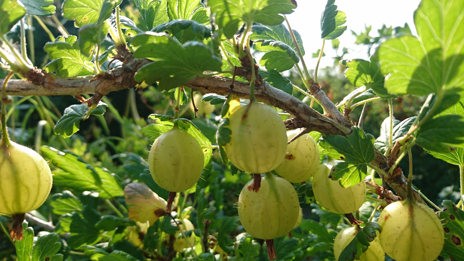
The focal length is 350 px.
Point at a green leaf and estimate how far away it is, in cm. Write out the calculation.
Location: (173, 61)
Opposite edges: (134, 55), (221, 63)
Span in the image = sqrt((221 - 134)^2 + (63 - 55)^2) = 87 px
Physical span: about 2.5 cm
Depth = focal length * physical span / span in the image = 350 * 2.5 / 87 = 10.1 cm
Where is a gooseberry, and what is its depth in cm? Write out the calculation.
Location: (256, 138)
Opposite edges: (256, 102), (256, 172)
Span in the image = 172 - 102 = 70 px
Physical span: about 2.0 cm
Depth = focal length * physical span / span in the image = 350 * 2.0 / 70 = 10.0 cm
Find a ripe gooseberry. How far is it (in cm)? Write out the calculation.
Location: (268, 210)
Opposite edges: (269, 258), (272, 175)
Span in the image = sqrt((272 - 269)^2 + (258 - 175)^2) = 83 px
Physical span: about 2.7 cm
Depth = focal length * physical span / span in the image = 350 * 2.7 / 83 = 11.4 cm
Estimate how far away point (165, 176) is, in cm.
12.0
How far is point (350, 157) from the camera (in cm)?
11.7
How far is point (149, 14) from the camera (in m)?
0.136
